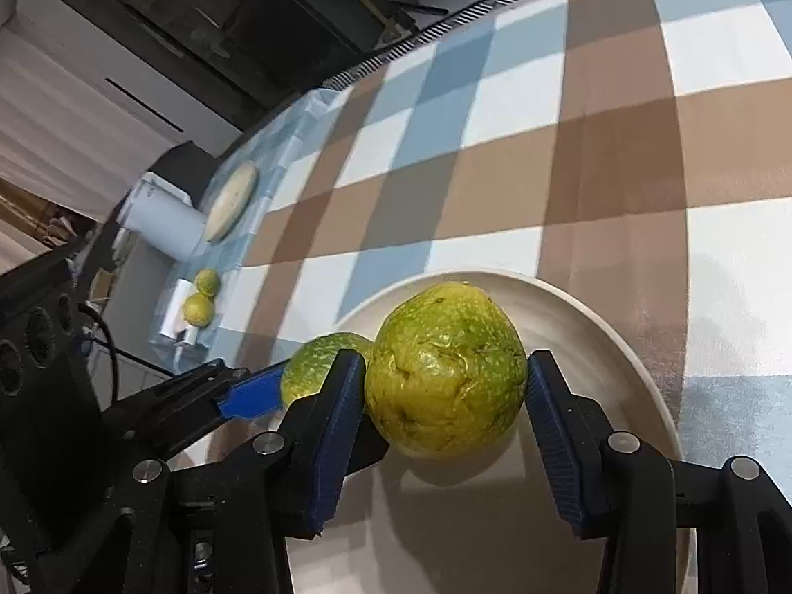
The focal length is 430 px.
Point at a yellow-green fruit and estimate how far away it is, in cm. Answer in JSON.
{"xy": [449, 365], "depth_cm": 10.5}
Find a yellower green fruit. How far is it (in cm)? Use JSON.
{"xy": [199, 309], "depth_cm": 62.4}
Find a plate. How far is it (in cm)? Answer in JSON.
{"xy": [445, 568], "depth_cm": 13.3}
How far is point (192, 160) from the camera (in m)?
1.45
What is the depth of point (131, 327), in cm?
99.1
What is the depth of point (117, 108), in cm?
242.6
